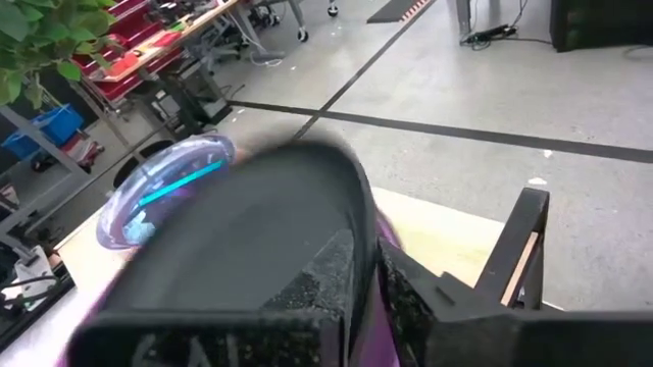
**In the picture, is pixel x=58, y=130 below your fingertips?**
No.

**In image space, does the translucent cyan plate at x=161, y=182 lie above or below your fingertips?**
The translucent cyan plate at x=161, y=182 appears above the fingertips in the photo.

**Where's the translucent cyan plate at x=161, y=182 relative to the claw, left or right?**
Left, as far as I can tell.

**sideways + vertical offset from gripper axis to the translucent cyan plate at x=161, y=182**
The gripper should go 7.2 inches to the left and 2.4 inches down.

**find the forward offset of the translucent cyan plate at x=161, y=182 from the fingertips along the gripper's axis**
About 8.8 inches along the axis.

